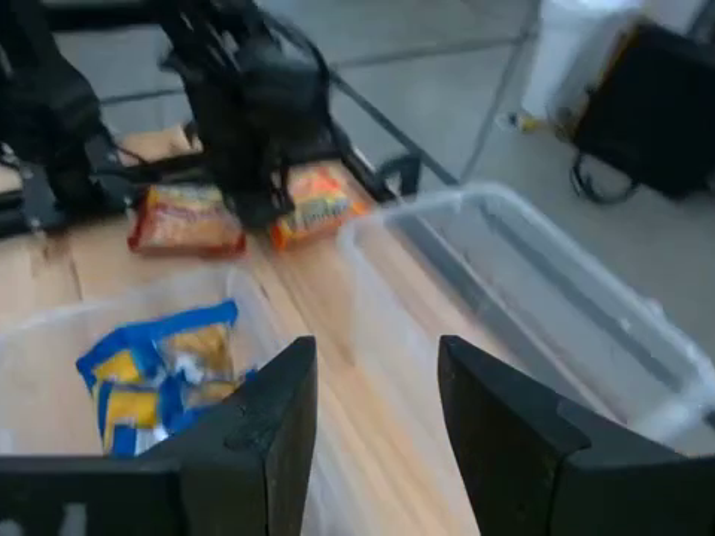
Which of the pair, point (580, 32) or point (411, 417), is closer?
point (411, 417)

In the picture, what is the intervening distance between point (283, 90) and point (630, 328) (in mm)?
337

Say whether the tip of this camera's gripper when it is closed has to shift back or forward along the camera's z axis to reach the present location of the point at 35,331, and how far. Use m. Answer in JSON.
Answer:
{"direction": "forward", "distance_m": 0.202}

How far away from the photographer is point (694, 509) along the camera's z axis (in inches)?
1.64

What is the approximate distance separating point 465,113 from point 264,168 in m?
2.509

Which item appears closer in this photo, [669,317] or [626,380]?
[626,380]

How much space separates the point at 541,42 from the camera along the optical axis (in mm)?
2499

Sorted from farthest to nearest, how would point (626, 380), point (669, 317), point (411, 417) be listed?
point (669, 317), point (411, 417), point (626, 380)

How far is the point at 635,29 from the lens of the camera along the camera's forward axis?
217.3 cm

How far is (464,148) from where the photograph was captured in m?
2.501

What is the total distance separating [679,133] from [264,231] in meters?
2.227

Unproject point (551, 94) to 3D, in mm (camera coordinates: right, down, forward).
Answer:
(1025, -918, 2607)

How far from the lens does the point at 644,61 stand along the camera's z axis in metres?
2.126

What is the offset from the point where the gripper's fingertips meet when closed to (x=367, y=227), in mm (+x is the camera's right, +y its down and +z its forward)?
(2, -55, 316)

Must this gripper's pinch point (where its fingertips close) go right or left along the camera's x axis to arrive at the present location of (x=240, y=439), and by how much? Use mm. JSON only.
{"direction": "left", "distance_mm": 21}

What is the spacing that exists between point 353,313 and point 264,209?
0.147 meters

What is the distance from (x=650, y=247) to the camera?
206.6 cm

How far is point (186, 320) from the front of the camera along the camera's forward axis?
352 millimetres

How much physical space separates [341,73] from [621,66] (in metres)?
1.538

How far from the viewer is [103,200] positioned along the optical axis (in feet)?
1.973

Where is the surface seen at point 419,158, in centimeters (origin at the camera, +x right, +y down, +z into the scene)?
(8.9, -16.0, 71.4)

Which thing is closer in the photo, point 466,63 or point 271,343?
point 271,343

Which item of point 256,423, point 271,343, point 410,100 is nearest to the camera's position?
point 256,423

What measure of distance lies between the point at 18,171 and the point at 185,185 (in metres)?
0.236

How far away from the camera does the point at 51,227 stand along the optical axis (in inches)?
22.43

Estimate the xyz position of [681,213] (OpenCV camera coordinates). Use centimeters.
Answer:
(147.6, -24.8, 226.4)

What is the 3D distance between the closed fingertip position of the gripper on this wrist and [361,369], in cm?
39.1
